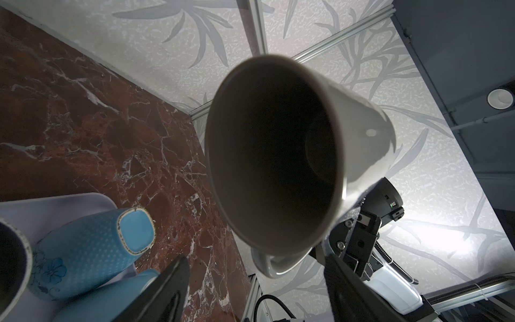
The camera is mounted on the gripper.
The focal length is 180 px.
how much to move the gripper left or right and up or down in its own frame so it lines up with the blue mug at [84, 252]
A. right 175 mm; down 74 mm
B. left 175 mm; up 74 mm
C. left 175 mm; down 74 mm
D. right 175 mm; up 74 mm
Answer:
C.
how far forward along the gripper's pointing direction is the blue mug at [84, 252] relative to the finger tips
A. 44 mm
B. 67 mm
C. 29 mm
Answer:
B.
